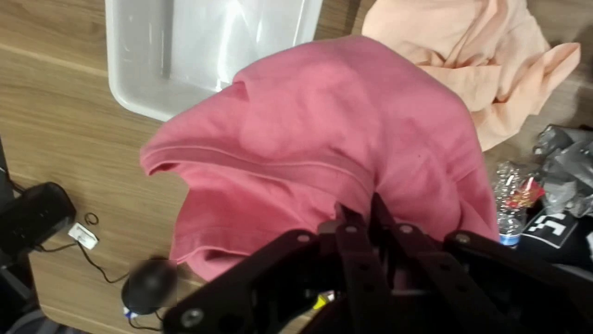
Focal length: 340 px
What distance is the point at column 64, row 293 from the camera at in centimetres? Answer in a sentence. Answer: I'd say 94.6 centimeters.
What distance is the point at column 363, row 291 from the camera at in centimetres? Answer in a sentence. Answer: I'd say 8.8 centimeters.
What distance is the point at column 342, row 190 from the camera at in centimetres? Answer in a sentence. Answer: I'd say 14.4 centimeters.
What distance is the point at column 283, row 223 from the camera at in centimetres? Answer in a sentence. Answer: I'd say 15.3 centimeters.
